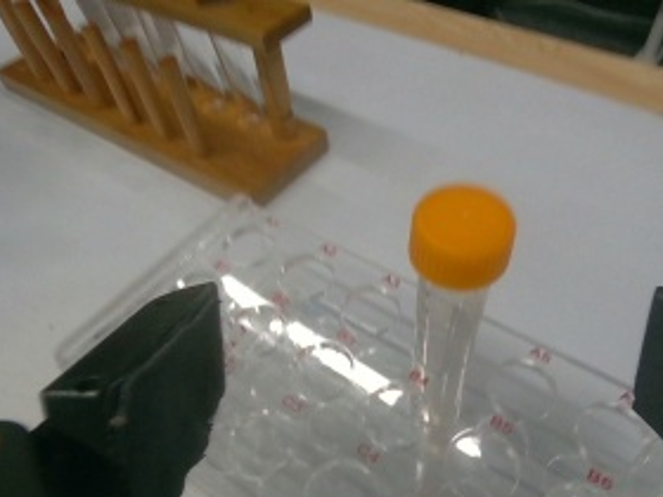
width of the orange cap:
2.0 cm.
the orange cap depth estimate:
10.2 cm.
